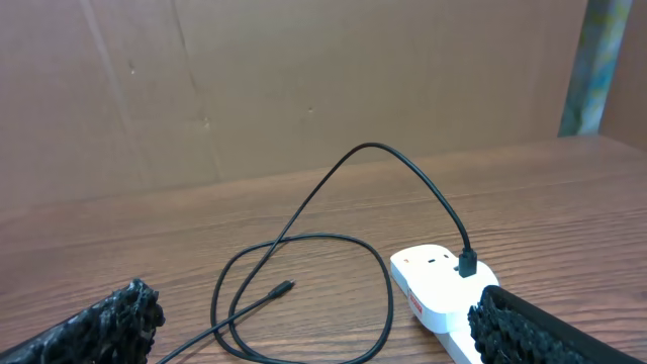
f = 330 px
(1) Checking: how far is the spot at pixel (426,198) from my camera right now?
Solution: approx. 48.3 cm
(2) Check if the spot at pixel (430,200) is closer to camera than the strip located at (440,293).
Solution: no
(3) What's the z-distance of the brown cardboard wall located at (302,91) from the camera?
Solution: approx. 57.8 cm
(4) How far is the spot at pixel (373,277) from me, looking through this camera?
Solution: approx. 35.3 cm
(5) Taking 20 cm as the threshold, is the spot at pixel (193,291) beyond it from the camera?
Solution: yes
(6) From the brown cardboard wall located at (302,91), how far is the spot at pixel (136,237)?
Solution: approx. 35.6 cm
